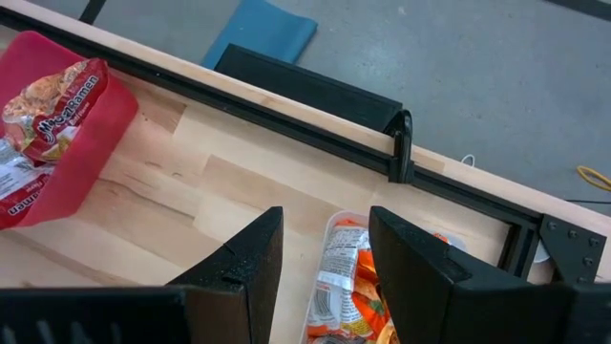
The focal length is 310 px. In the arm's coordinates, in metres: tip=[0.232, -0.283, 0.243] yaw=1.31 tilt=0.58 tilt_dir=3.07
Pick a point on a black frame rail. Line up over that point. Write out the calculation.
Black frame rail: at (574, 244)
Going straight down, the gripper lands at: (339, 233)
Error right in the picture ≈ 0.231 m
Error up in the picture ≈ -0.010 m
Picture right, in the arm's axes = (cos(yaw), sin(yaw)) = (cos(1.31), sin(1.31)) = (0.258, 0.966)
Picture up, in the arm's axes = (-sin(yaw), cos(yaw)) = (-0.966, 0.258)
Move = error right × picture right + error up × picture up = 0.231 × (0.258, 0.966) + (-0.010) × (-0.966, 0.258) = (0.069, 0.221) m
New position = tip + move = (0.232, -0.283) + (0.069, 0.221) = (0.301, -0.062) m
Length of the move = √(0.069² + 0.221²) = 0.232 m
Lined up before moving (within 0.02 m)? 0.232 ≥ 0.02, so no
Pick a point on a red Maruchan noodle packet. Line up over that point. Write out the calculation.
Red Maruchan noodle packet: at (45, 114)
Going straight down, the gripper lands at: (339, 233)
Error right in the picture ≈ -0.278 m
Error up in the picture ≈ 0.109 m
Picture right, in the arm's axes = (cos(yaw), sin(yaw)) = (cos(1.31), sin(1.31)) = (0.258, 0.966)
Picture up, in the arm's axes = (-sin(yaw), cos(yaw)) = (-0.966, 0.258)
Move = error right × picture right + error up × picture up = -0.278 × (0.258, 0.966) + 0.109 × (-0.966, 0.258) = (-0.177, -0.240) m
New position = tip + move = (0.232, -0.283) + (-0.177, -0.240) = (0.055, -0.523) m
Length of the move = √((-0.177)² + (-0.240)²) = 0.298 m
Lined up before moving (within 0.02 m)? 0.298 ≥ 0.02, so no
